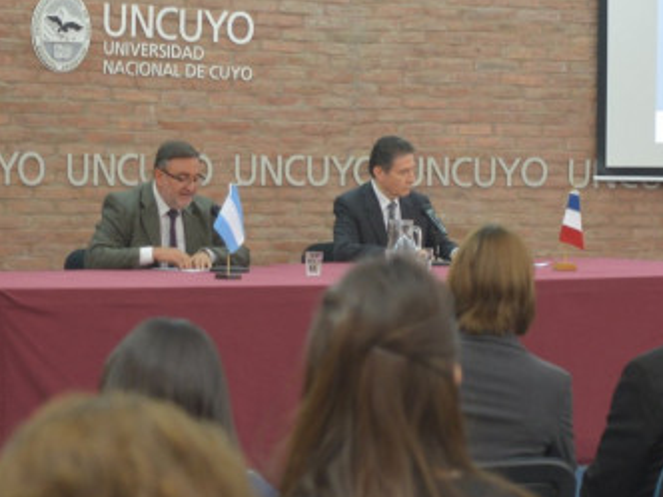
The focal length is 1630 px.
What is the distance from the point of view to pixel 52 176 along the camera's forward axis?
8.14 m

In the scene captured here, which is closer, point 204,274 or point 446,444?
point 446,444

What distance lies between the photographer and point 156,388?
8.27 ft

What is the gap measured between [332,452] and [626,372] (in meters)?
1.93

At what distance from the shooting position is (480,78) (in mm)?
9280

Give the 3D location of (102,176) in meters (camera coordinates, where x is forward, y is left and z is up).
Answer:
(8.29, 1.16, 0.36)

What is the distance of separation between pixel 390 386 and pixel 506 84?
7.50 metres

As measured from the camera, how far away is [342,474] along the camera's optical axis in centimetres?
195

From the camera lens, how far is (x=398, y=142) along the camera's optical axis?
7593mm

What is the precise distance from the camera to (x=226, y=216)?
21.2 ft

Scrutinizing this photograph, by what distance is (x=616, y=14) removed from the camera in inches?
369

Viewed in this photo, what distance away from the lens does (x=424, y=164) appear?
915cm

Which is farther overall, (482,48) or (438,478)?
(482,48)

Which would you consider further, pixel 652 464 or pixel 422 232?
pixel 422 232

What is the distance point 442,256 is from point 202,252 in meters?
1.38

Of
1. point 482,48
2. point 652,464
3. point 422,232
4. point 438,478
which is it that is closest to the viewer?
point 438,478

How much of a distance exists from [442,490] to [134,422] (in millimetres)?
888

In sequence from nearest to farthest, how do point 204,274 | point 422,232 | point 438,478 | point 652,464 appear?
point 438,478 < point 652,464 < point 204,274 < point 422,232

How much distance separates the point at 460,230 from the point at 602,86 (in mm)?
1189

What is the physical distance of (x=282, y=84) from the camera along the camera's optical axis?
29.0 feet

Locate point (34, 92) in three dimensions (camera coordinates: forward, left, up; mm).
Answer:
(8080, 1461, 767)

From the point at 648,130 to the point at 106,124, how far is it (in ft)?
10.5

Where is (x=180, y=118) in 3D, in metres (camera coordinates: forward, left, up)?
(8.53, 0.79, 0.68)
